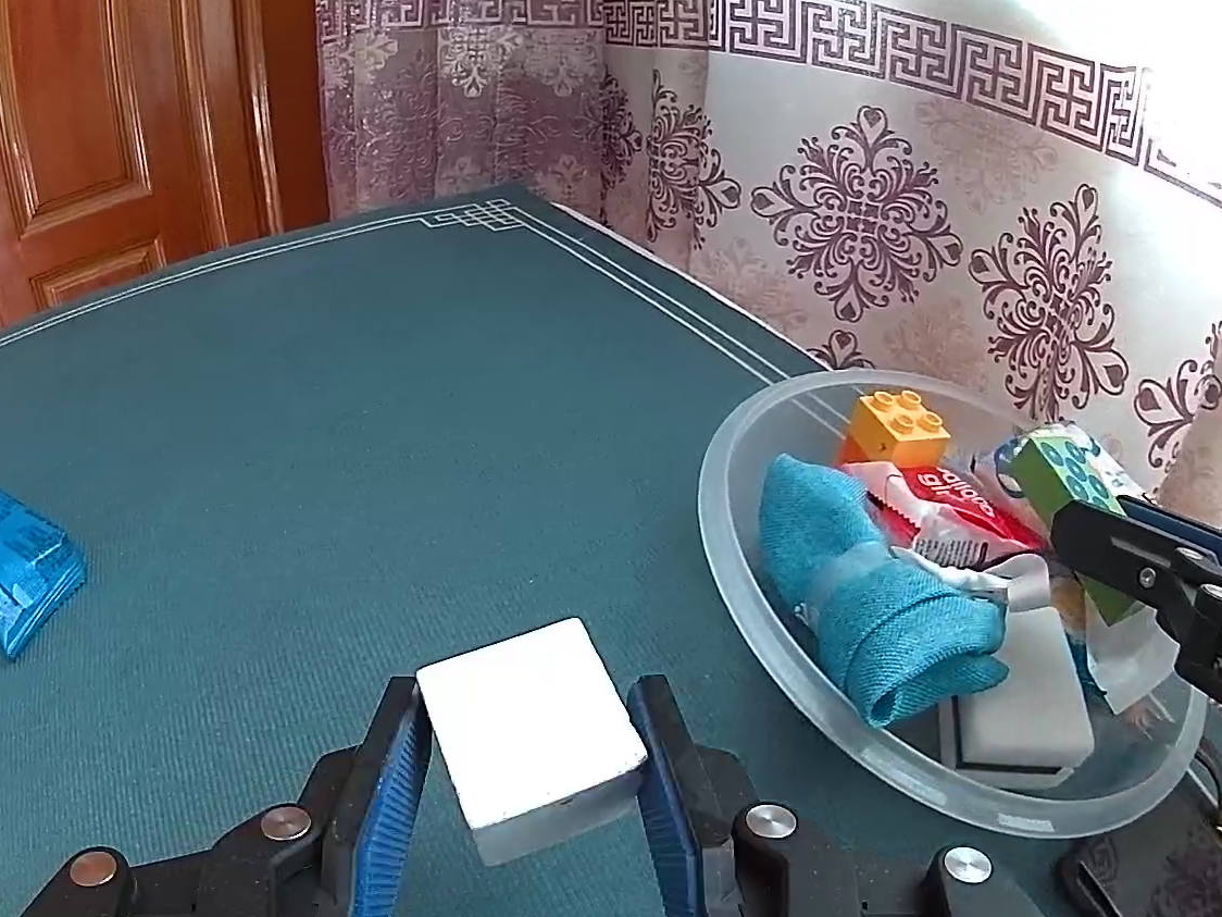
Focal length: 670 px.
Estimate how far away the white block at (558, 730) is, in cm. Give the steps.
True size ≈ 2.9 cm
Edge pixels: (448, 770), (623, 707)
Apparent size = √((623 - 448)² + (770 - 707)²) = 186 px
Distance from the camera = focal length × true size / apparent size = 670 × 2.9 / 186 = 10.4 cm
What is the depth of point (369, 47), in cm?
42.8
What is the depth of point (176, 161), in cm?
68.1
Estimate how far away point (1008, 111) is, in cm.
25.0
